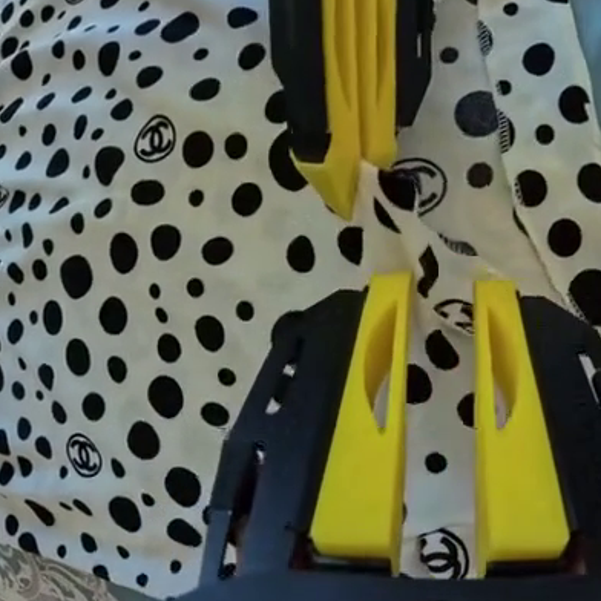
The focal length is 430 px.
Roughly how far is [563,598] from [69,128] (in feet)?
1.468

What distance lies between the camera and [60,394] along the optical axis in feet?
1.149

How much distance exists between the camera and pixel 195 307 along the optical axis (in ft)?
0.947

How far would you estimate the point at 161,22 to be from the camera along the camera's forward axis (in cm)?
32.4

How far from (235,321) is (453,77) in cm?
20.6

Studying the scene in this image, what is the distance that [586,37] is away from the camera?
0.200 m

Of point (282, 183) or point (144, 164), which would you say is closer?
point (282, 183)

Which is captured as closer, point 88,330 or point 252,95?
point 252,95

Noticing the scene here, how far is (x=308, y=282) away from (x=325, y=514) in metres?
0.202

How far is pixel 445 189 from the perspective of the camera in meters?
0.236

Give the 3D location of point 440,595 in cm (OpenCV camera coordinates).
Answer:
(1.5, 3.8, 4.6)

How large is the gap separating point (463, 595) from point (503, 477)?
0.024 meters

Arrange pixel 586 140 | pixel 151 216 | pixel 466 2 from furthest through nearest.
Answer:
pixel 151 216, pixel 466 2, pixel 586 140

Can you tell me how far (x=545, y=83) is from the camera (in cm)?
20.5

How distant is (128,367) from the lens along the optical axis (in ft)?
1.040

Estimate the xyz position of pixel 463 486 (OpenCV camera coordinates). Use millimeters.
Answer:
(86, 106, 215)

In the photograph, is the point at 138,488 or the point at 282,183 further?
the point at 138,488

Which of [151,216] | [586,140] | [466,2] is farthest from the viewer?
[151,216]

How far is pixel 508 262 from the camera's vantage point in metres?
0.219

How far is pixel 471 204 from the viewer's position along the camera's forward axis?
229 millimetres

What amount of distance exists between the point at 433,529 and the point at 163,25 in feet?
1.383

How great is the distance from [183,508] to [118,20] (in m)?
0.412

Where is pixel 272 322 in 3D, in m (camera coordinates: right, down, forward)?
(-0.018, 0.013, 0.269)
